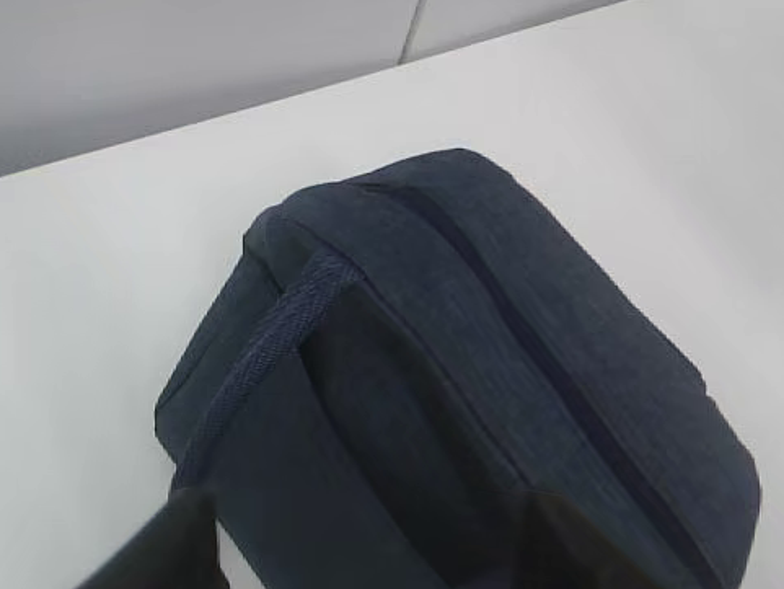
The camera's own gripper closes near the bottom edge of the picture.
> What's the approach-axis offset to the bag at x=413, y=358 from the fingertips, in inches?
5.5 inches.
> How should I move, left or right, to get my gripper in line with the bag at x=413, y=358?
Right.
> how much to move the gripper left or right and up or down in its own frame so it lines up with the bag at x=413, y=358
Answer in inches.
Right by 0.6 inches, down by 0.9 inches.
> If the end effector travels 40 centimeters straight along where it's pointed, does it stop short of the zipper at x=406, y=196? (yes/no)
No.
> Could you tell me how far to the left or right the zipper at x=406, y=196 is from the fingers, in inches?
Right by 0.6 inches.
